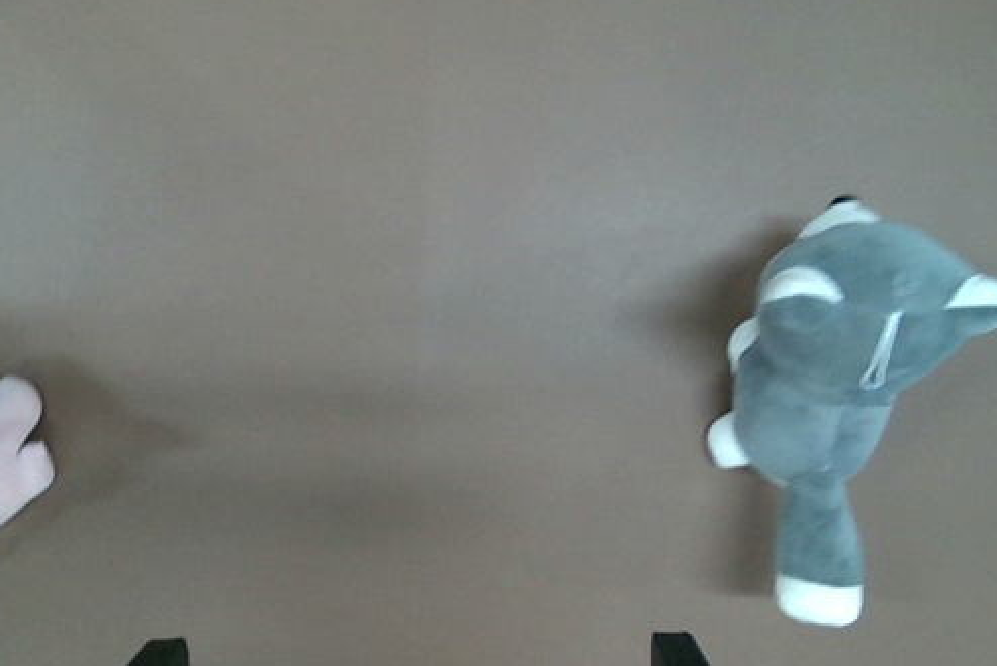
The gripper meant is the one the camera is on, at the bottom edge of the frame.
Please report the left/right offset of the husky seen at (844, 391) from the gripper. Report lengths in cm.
23.8 to the right
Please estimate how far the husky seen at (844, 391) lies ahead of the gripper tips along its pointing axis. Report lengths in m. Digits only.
0.309
